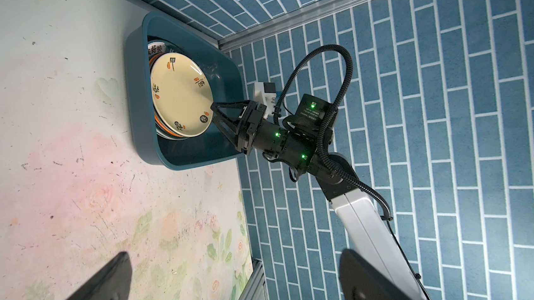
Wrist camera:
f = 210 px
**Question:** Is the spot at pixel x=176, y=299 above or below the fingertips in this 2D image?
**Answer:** below

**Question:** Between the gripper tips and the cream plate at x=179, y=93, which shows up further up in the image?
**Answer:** the cream plate at x=179, y=93

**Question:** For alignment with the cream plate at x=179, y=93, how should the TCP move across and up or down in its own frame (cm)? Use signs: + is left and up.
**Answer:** 11.2, -3.8

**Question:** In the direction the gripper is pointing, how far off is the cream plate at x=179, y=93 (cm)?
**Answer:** 34.8

